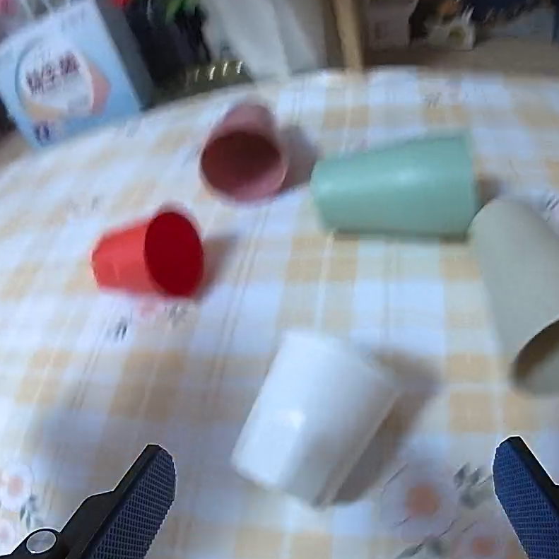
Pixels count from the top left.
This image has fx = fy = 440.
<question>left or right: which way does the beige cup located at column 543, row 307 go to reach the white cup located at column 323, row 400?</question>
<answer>left</answer>
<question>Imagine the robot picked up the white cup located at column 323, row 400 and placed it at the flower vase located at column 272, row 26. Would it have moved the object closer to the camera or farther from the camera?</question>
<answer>farther</answer>
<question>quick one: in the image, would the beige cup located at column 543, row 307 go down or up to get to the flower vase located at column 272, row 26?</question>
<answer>up</answer>
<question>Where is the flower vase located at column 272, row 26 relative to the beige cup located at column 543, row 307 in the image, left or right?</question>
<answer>left</answer>
